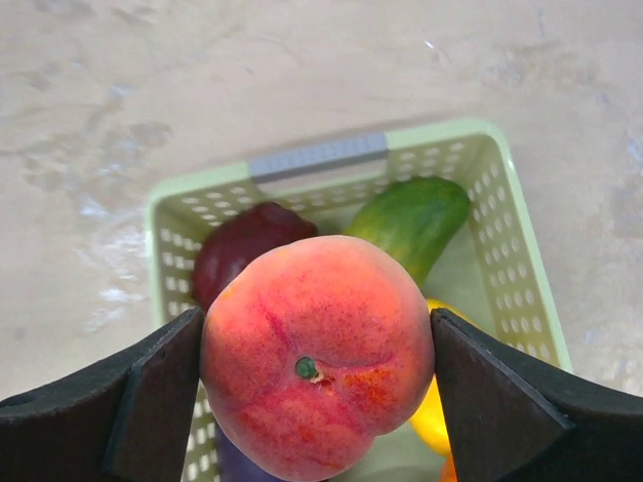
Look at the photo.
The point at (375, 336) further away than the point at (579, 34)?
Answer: no
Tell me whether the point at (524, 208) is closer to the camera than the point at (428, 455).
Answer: yes
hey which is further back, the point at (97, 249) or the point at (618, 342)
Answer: point at (97, 249)
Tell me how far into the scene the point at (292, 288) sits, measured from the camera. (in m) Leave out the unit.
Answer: 0.121
